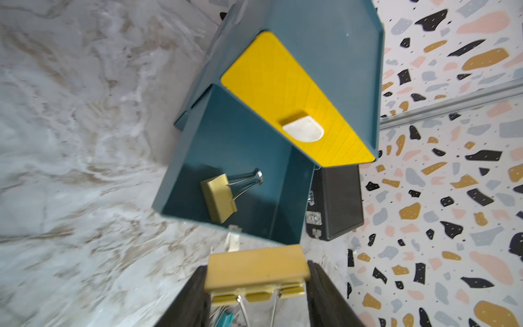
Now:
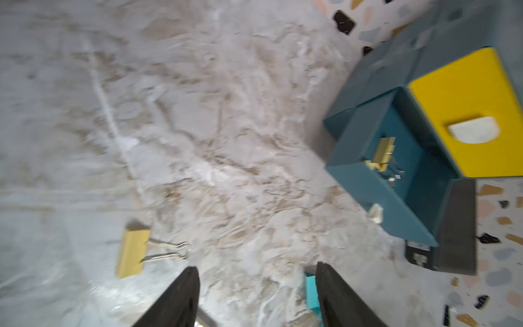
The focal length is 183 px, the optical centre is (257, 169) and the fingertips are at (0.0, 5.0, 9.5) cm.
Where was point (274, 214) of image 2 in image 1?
[119, 273]
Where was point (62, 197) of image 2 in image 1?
out of view
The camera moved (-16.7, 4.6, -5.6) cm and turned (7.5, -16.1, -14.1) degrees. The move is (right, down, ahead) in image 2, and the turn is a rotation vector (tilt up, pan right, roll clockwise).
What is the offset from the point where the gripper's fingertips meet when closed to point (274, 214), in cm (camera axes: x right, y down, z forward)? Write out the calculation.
In image 1: (119, 273)
Lens distortion: small
Without the rotation = (119, 273) rotated by (-7.5, 16.1, 14.1) degrees = (160, 258)
Shift in x = 160 − 274 = -114 px
Pixels from centre = 160 − 257 = -97 px
Depth = (focal length × move right − pixels from centre × move ahead) / shift = (183 × (-16.7) − (-97) × (-5.6)) / (-114) = (-3056.1 − 543.2) / (-114) = -3599.3 / (-114) = 31.6 cm
Right of the camera ≈ 2.8 cm
Down from the camera ≈ 7.1 cm
From the fingertips = (right, down, depth) − fingertips = (2.8, 7.1, 31.6) − (0.0, 5.0, 9.5) = (2.8, 2.1, 22.1) cm
If I closed now, would that point be between the fingertips? no
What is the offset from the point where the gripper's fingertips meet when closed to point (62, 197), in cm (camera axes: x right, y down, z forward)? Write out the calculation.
In image 1: out of view, so can't triangulate
Estimated depth ≈ 20.9 cm
Right of the camera ≈ -22.3 cm
Down from the camera ≈ 2.9 cm
From the fingertips = (right, down, depth) − fingertips = (-22.3, 2.9, 20.9) − (0.0, 5.0, 9.5) = (-22.3, -2.1, 11.4) cm
If I closed now, would that point be between the fingertips? no
